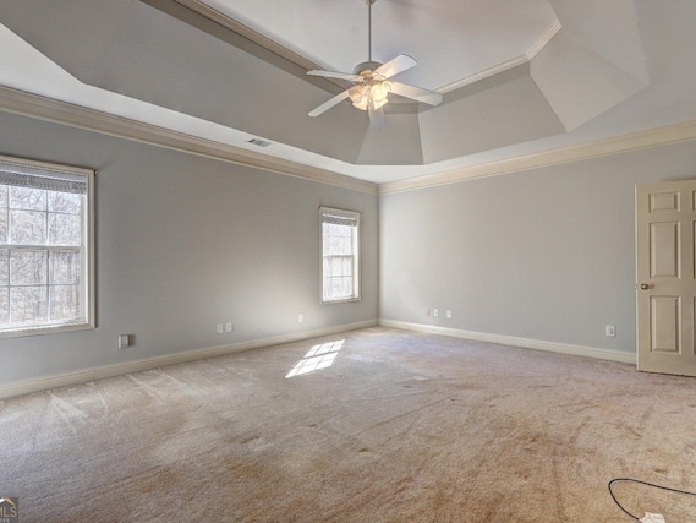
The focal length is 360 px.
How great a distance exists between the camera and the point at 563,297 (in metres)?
4.94

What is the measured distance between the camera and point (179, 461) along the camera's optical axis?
7.09 feet

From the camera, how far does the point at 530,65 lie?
148 inches

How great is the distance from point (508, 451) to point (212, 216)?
13.0 feet

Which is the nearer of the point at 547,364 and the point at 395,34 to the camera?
the point at 395,34

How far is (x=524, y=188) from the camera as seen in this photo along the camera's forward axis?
17.2 feet

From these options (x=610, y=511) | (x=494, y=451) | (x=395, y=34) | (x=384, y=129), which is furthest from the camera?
(x=384, y=129)

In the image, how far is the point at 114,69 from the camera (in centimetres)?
299

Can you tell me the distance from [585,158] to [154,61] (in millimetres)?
5067

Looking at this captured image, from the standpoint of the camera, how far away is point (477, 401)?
10.5ft

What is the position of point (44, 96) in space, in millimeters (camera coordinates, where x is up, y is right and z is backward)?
(1541, -2833, -3211)

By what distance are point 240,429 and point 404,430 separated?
120cm

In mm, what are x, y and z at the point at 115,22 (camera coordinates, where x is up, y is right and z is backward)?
(1867, -1822, -2718)

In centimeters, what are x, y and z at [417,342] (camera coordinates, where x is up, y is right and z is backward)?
(-122, 104, -545)

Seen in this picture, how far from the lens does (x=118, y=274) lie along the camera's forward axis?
3739 millimetres

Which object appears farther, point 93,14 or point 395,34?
point 395,34

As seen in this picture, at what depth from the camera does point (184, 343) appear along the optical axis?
4271 mm

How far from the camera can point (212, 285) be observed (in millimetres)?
4540

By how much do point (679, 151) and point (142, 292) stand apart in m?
6.26

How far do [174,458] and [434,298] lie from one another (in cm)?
476

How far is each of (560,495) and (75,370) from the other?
4.15 meters

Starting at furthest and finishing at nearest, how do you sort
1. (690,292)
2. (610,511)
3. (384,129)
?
(384,129) → (690,292) → (610,511)

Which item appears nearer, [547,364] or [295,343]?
[547,364]
